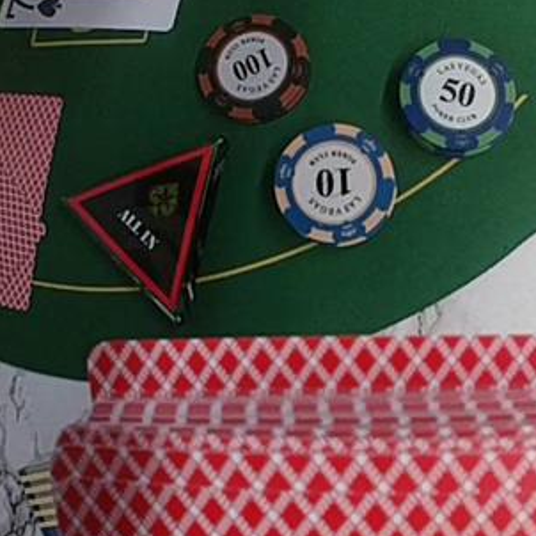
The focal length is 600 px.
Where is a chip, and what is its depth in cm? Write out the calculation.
Pixel: (334, 178)
Opposite edges: (275, 185), (396, 185)
Size in the image = 396 - 275 = 121 px
Real size: about 4.0 cm
Distance from the camera = focal length * real size / size in the image = 600 * 4.0 / 121 = 19.8 cm
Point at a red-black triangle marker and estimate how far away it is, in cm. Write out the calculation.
Pixel: (149, 215)
Opposite edges: (145, 169), (193, 290)
Size in the image = sqrt((193 - 145)^2 + (290 - 169)^2) = 130 px
Real size: about 4.7 cm
Distance from the camera = focal length * real size / size in the image = 600 * 4.7 / 130 = 21.7 cm
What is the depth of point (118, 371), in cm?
6.6
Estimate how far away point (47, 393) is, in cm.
22.7
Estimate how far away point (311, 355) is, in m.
0.066
